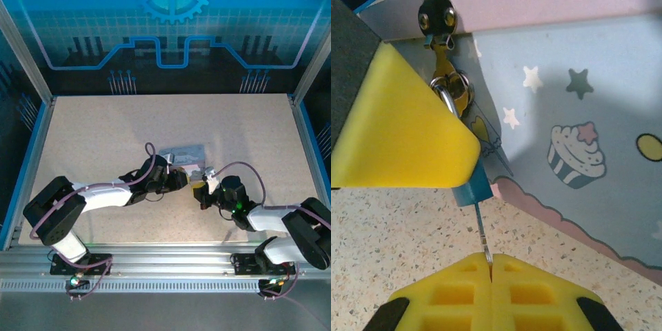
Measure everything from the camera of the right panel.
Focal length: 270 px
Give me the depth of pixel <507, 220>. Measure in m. approximately 0.174 meters
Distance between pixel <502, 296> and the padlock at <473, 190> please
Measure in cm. approximately 3.2 centimeters
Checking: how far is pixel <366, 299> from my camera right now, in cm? approximately 16.9 centimeters
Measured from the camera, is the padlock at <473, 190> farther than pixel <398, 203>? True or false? false
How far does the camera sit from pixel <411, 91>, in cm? approximately 6.3 centimeters
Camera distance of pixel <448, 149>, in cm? approximately 7.3 centimeters
